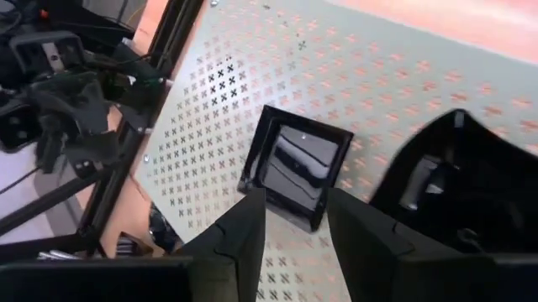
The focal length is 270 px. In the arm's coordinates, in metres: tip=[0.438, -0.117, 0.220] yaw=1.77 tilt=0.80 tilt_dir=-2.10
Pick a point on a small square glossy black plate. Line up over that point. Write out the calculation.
Small square glossy black plate: pixel (299, 146)
Spot straight below the gripper: (361, 195)
Offset right in the picture ≈ -0.033 m
Offset up in the picture ≈ 0.030 m
Picture right, in the arm's axes = (cos(yaw), sin(yaw)) = (cos(1.77), sin(1.77)) = (-0.198, 0.980)
Picture up, in the arm's axes = (-sin(yaw), cos(yaw)) = (-0.980, -0.198)
Move = offset right × picture right + offset up × picture up = -0.033 × (-0.198, 0.980) + 0.030 × (-0.980, -0.198) = (-0.023, -0.038) m
Target = tip + move = (0.438, -0.117) + (-0.023, -0.038) = (0.415, -0.155) m
Length of the move = √((-0.023)² + (-0.038)²) = 0.044 m
Already lined up (within 0.02 m)? 0.044 ≥ 0.02, so no
